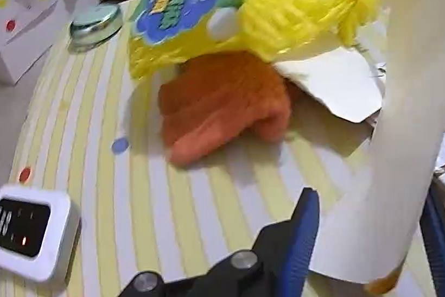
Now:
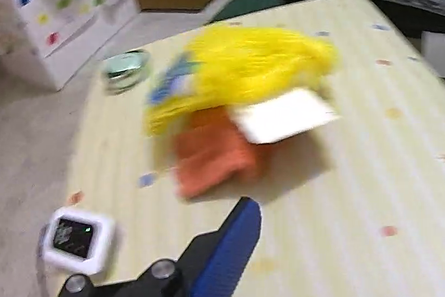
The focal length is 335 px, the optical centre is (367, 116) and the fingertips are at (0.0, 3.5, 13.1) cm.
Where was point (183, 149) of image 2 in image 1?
[172, 101]
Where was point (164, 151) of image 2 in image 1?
[145, 107]
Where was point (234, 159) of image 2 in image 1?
[250, 109]
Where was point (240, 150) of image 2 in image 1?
[258, 97]
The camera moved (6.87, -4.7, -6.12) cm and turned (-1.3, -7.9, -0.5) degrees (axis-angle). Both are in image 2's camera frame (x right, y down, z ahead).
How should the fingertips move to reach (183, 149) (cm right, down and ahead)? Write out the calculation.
In image 1: (172, 101)
Lens distortion: too large to triangulate
Estimated depth ≈ 28.1 cm
Right of the camera ≈ -17.4 cm
Down from the camera ≈ 3.0 cm
From the fingertips = (right, down, depth) - fingertips = (-17.4, 3.0, 28.1) - (0.0, 3.5, 13.1) = (-17.4, -0.5, 15.0) cm
Would the fingertips close on that exact spot? no
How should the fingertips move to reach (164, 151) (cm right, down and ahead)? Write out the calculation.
In image 1: (145, 107)
Lens distortion: too large to triangulate
Estimated depth ≈ 29.4 cm
Right of the camera ≈ -20.7 cm
Down from the camera ≈ 3.5 cm
From the fingertips = (right, down, depth) - fingertips = (-20.7, 3.5, 29.4) - (0.0, 3.5, 13.1) = (-20.7, 0.0, 16.3) cm
Would the fingertips close on that exact spot? no
